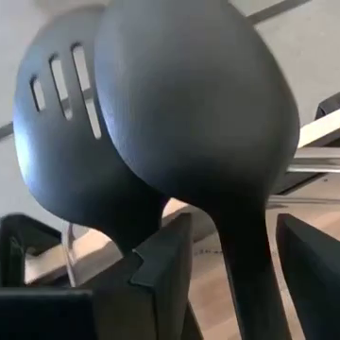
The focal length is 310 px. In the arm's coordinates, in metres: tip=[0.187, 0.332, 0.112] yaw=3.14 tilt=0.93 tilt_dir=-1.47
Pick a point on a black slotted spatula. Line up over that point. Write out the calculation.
Black slotted spatula: pixel (59, 142)
Spot straight below the gripper: (235, 226)
Gap right in the image: about -0.061 m
Gap up in the image: about 0.026 m
Image right, in the arm's axes = (cos(yaw), sin(yaw)) = (cos(3.14), sin(3.14)) = (-1.000, 0.002)
Image up, in the arm's axes = (-sin(yaw), cos(yaw)) = (-0.002, -1.000)
Move = gap right * image right + gap up * image up = -0.061 * (-1.000, 0.002) + 0.026 * (-0.002, -1.000) = (0.061, -0.026) m
Target = tip + move = (0.187, 0.332) + (0.061, -0.026) = (0.248, 0.306) m
Distance to move = sqrt(0.061^2 + (-0.026)^2) = 0.066 m
Lined up before moving (within 0.02 m)? 0.066 >= 0.02, so no
